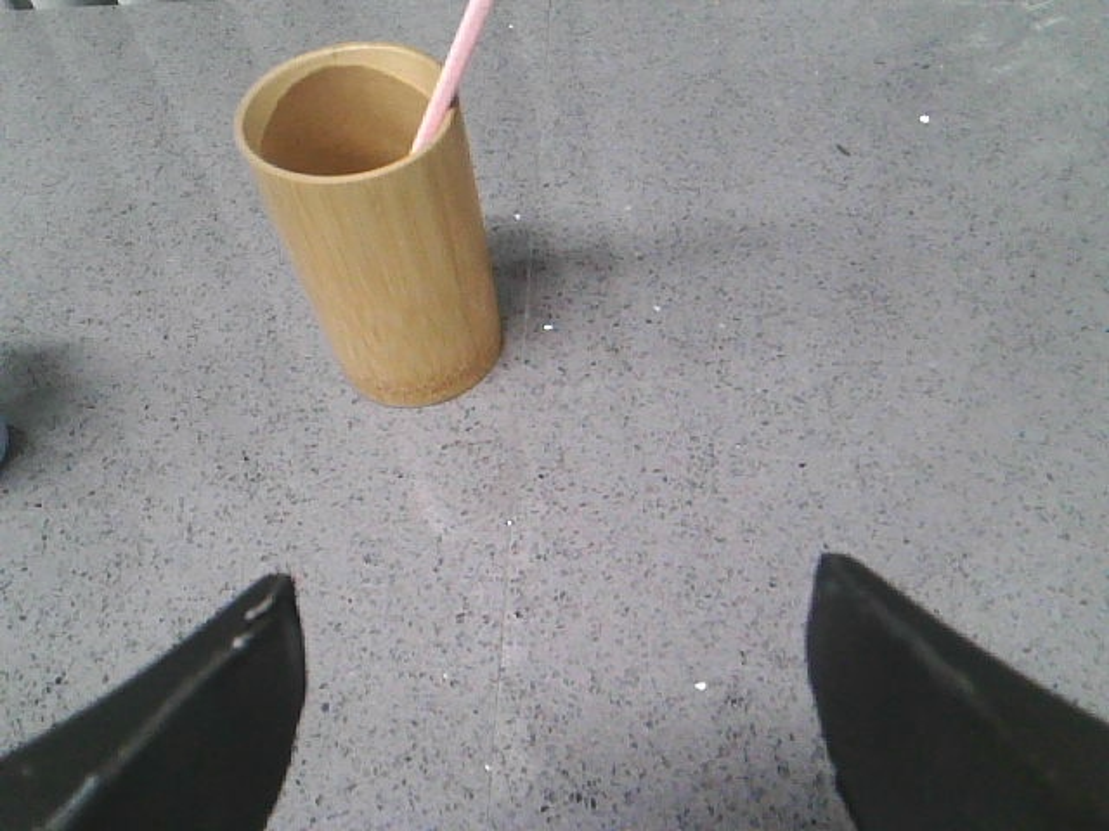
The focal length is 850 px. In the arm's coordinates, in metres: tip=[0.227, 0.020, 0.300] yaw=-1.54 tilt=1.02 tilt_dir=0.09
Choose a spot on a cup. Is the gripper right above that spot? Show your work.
Cup: at (378, 224)
Spot straight below the gripper: below the image
Error right in the image ~ -0.070 m
Error up in the image ~ 0.181 m
Image right, in the arm's axes = (cos(yaw), sin(yaw)) = (cos(-1.54), sin(-1.54)) = (0.031, -1.000)
Image up, in the arm's axes = (-sin(yaw), cos(yaw)) = (1.000, 0.031)
Move = error right * image right + error up * image up = -0.070 * (0.031, -1.000) + 0.181 * (1.000, 0.031) = (0.179, 0.076) m
New position = tip + move = (0.227, 0.020) + (0.179, 0.076) = (0.406, 0.096) m
Distance to move = sqrt(0.179**2 + 0.076**2) = 0.194 m
Lined up (within 0.02 m)? 0.194 >= 0.02, so no
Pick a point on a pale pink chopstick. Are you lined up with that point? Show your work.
Pale pink chopstick: at (447, 73)
Spot straight below the gripper: below the image
Error right in the image ~ -0.040 m
Error up in the image ~ 0.214 m
Image right, in the arm's axes = (cos(yaw), sin(yaw)) = (cos(-1.54), sin(-1.54)) = (0.031, -1.000)
Image up, in the arm's axes = (-sin(yaw), cos(yaw)) = (1.000, 0.031)
Move = error right * image right + error up * image up = -0.040 * (0.031, -1.000) + 0.214 * (1.000, 0.031) = (0.213, 0.047) m
New position = tip + move = (0.227, 0.020) + (0.213, 0.047) = (0.440, 0.067) m
Distance to move = sqrt(0.213**2 + 0.047**2) = 0.218 m
Lined up (within 0.02 m)? 0.218 >= 0.02, so no
